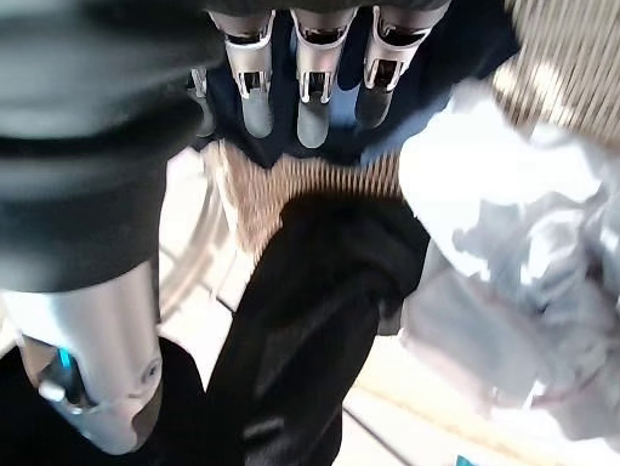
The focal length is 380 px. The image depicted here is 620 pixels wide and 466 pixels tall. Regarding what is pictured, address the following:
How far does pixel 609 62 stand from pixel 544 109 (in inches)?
1.48

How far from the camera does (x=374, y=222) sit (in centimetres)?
34.6

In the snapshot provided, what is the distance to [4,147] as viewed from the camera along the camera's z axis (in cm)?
5.8

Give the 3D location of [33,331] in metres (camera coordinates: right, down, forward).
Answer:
(-0.080, 0.029, 0.103)

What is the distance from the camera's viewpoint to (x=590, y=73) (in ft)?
0.785

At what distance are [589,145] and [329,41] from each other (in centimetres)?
19.7

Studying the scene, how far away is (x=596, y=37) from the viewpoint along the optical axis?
8.99 inches

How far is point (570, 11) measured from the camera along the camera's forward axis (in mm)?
224

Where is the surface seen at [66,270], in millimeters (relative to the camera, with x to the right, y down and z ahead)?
(-57, 9, 84)

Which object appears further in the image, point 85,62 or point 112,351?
point 112,351

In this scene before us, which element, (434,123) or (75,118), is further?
(434,123)

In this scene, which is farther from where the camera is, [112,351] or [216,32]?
[112,351]

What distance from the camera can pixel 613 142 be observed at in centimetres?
25.3

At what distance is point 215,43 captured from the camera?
0.226 ft

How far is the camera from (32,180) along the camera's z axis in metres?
0.061

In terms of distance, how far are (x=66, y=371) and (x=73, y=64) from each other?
100mm

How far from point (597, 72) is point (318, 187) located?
0.714ft
